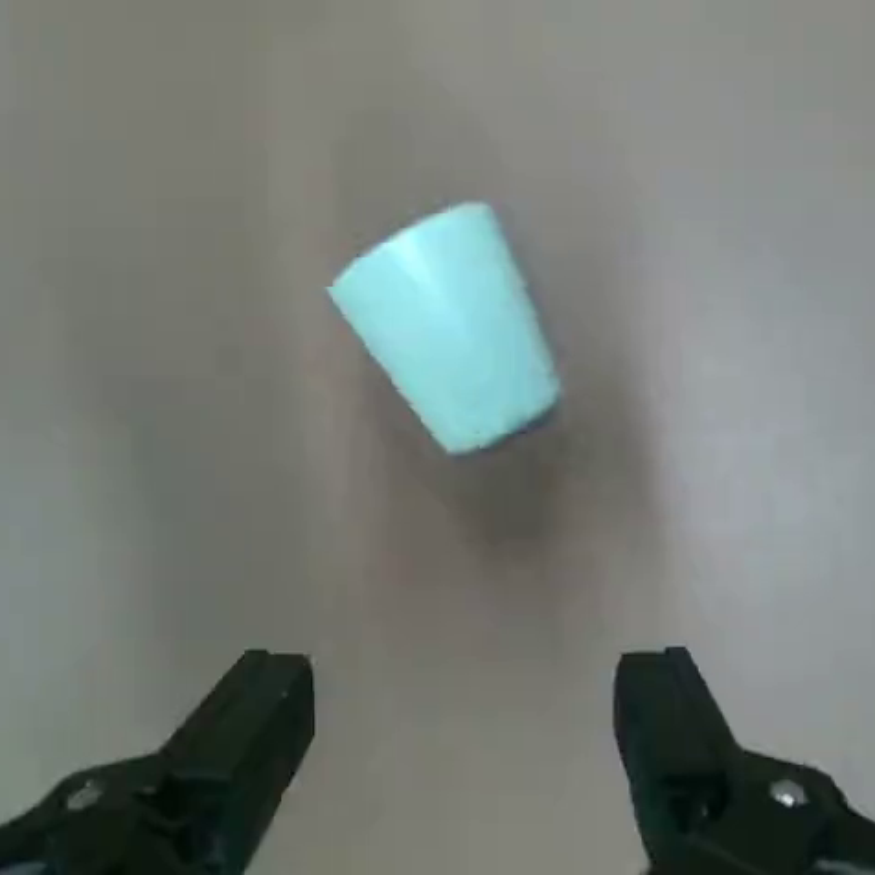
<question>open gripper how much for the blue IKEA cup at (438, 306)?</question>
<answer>About 65 mm</answer>
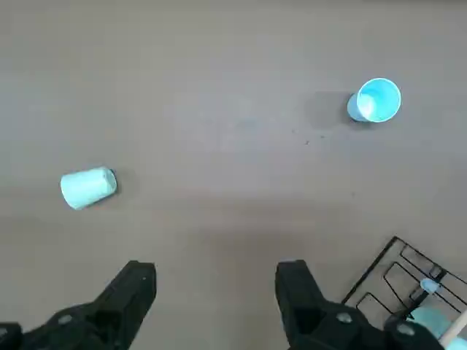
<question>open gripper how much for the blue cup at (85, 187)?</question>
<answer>About 66 mm</answer>
